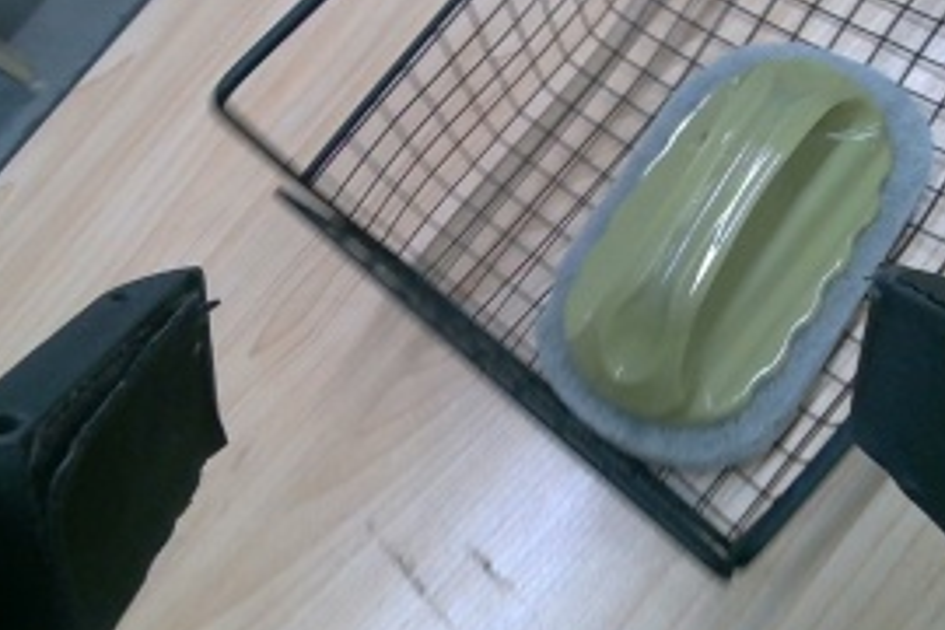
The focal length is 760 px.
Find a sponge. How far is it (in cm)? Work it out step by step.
Position in the image: (726, 253)
Edges: (618, 182), (849, 321)
Apparent size = √((849 − 618)² + (321 − 182)²) = 270 px
Actual size ≈ 7.5 cm
Depth = focal length × actual size ÷ apparent size = 760 × 7.5 ÷ 270 = 21.1 cm
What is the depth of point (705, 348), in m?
0.205
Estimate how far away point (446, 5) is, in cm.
28.8
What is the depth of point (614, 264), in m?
0.207
